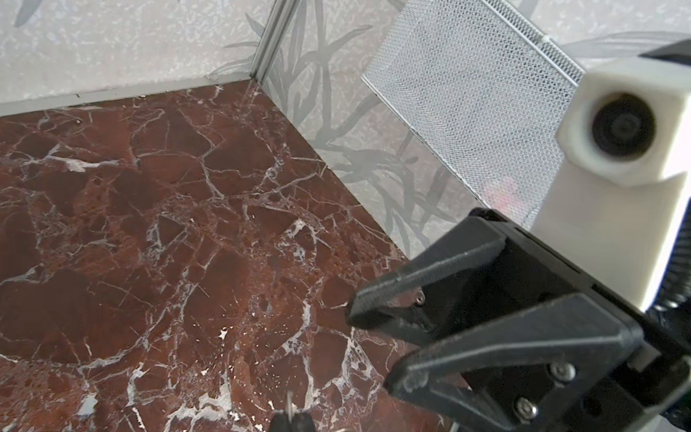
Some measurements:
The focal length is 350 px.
Judge whether point (468, 247) lies more than 0.09 m away from the camera.
=> Yes
Range to point (2, 213) (m)? Round it.
=> Roughly 0.35 m
Depth check: which is nearer the camera, point (580, 335) or point (294, 78)?
=> Point (580, 335)
If you measured from the camera, would point (171, 98) or point (339, 164) be closer?
=> Point (171, 98)
Are the camera and point (587, 415) separated by more than 0.08 m?
=> Yes
